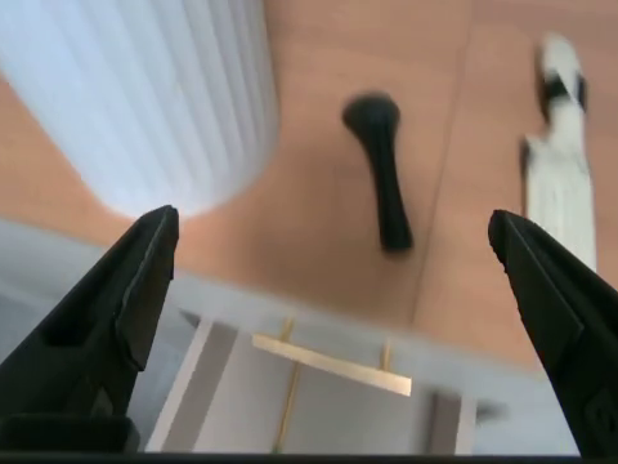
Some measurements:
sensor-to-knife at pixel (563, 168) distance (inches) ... 12.9
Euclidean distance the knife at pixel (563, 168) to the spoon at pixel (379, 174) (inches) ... 5.7
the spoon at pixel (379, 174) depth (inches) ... 12.7
